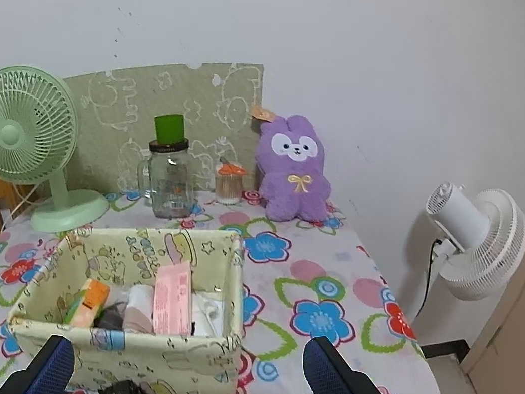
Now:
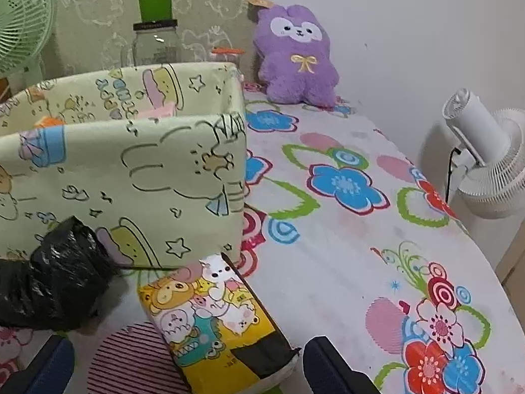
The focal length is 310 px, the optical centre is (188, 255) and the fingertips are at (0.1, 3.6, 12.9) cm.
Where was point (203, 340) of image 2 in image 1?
out of view
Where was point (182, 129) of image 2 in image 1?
[201, 346]
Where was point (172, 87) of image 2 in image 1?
[188, 249]
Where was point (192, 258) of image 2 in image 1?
out of view
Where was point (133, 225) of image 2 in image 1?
[166, 383]
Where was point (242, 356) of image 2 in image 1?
out of view
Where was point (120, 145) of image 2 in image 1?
[162, 350]
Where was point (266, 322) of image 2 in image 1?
out of view
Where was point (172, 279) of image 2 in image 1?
out of view
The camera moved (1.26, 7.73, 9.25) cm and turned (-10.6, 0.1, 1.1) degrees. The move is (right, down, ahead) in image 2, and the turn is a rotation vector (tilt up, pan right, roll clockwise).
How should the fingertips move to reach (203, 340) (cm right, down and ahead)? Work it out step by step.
In image 1: out of view, so can't triangulate
Depth by eye ≈ 13.1 cm
Right of the camera = (x - centre x) * depth / focal length = (203 - 188) * 13.1 / 310 = 0.6 cm
Down from the camera = (y - centre y) * depth / focal length = (340 - 255) * 13.1 / 310 = 3.6 cm
Offset = (right, down, depth) - fingertips = (0.6, 3.6, 13.1) - (0.1, 3.6, 12.9) = (0.5, 0.0, 0.2) cm
Between the fingers? yes
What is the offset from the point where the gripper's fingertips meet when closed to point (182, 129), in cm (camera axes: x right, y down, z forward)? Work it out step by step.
In image 1: (201, 346)
Lens distortion: small
Without the rotation = (201, 346) rotated by (10.6, -0.1, -1.1) degrees = (201, 286)
Shift in y = 286 - 129 = 157 px
Pixels from centre = 286 - 255 = 31 px
Depth = (focal length * move down - pixels from centre * move ahead) / shift = (310 * 7.73 - 31 * 9.25) / 157 = (2396.3 - 286.75) / 157 = 2109.55 / 157 = 13.4 cm
Right of the camera ≈ -0.2 cm
Down from the camera ≈ -5.7 cm
Offset = (right, down, depth) - fingertips = (-0.2, -5.7, 13.4) - (0.1, 3.6, 12.9) = (-0.3, -9.3, 0.5) cm
Between the fingers? no
